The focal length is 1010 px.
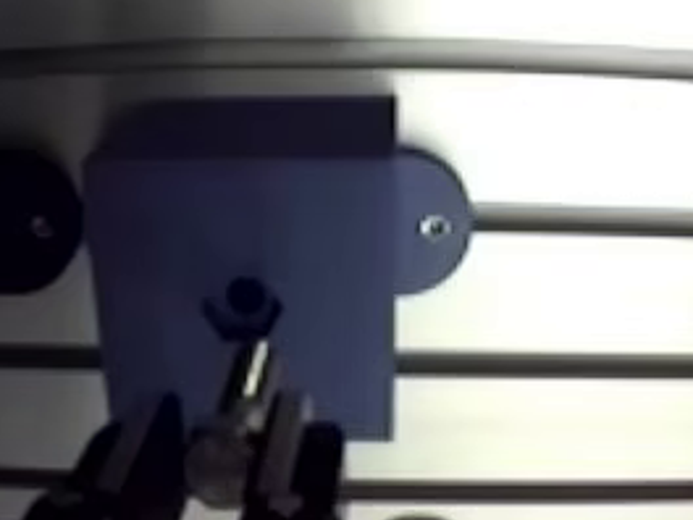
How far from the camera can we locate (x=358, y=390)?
250 millimetres

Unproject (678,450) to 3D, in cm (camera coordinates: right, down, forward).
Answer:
(11.5, 6.5, 33.1)

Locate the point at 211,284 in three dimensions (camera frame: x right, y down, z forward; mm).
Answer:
(-33, 6, 243)

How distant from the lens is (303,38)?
289 mm

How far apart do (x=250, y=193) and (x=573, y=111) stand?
111 mm

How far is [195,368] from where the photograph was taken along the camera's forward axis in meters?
0.250

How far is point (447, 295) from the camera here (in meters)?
0.316

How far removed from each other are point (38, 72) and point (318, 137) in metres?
0.106

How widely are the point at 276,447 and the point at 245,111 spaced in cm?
14.4

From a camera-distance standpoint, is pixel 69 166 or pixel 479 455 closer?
pixel 69 166

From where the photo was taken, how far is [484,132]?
0.297m

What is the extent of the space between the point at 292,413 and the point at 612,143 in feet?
0.545

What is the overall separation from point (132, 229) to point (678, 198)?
0.166m

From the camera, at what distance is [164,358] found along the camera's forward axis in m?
0.249

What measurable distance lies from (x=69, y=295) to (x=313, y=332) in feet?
0.377

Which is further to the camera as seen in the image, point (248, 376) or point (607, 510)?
point (607, 510)

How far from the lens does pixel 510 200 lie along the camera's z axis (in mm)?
304

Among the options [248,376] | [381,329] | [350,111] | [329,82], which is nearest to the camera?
[248,376]

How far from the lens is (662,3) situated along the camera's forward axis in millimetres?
278

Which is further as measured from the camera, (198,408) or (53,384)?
(53,384)

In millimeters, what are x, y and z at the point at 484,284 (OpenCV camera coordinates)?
(43, 8, 314)

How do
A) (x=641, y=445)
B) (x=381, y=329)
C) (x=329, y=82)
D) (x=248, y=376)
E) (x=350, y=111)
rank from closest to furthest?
(x=248, y=376), (x=381, y=329), (x=350, y=111), (x=329, y=82), (x=641, y=445)

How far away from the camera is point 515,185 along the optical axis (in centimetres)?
30.2
